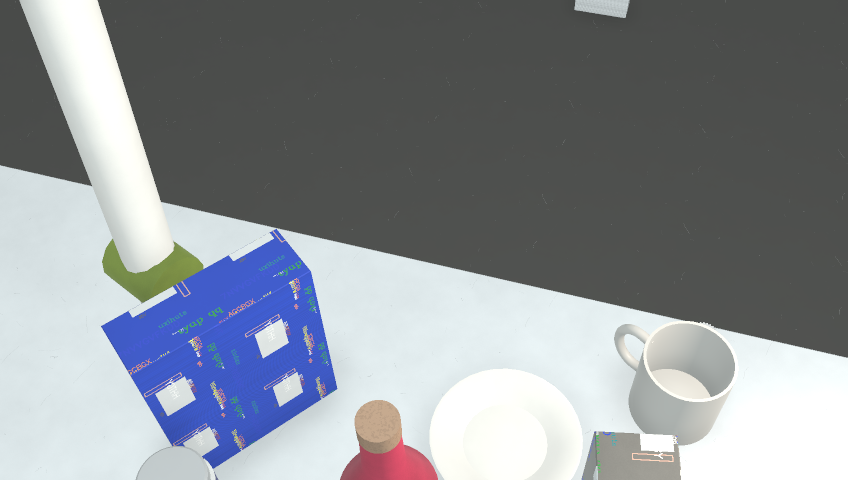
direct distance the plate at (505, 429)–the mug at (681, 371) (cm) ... 20
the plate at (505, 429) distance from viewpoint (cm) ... 89
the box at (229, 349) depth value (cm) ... 77
